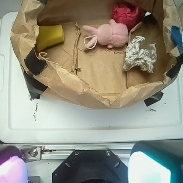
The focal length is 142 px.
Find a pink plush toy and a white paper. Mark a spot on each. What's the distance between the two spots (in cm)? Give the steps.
Pink plush toy: at (107, 34), depth ≈ 26.2 cm
White paper: at (140, 54), depth ≈ 24.3 cm
Difference in the image plane ≈ 7.0 cm
Depth difference = 26.2 − 24.3 = 1.9 cm
Total distance = √(difference in the image plane² + depth difference²) = √(7.0² + 1.9²) = 7.3 cm
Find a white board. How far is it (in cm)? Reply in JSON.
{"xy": [92, 124], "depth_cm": 28.1}
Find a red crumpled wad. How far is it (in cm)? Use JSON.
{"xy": [126, 13], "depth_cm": 25.0}
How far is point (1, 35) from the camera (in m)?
0.311
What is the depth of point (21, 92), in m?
0.295
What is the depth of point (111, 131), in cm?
27.7
